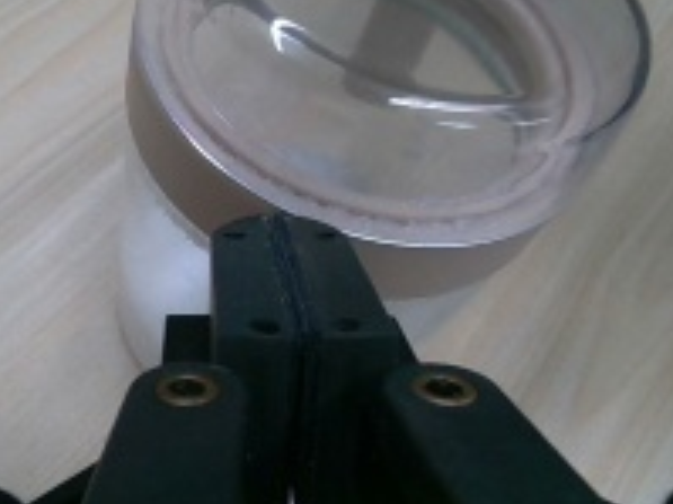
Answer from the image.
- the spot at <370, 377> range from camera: 3 inches.
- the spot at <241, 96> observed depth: 4 inches.
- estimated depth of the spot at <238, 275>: 4 inches.
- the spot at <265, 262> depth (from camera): 4 inches.
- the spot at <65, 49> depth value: 9 inches.
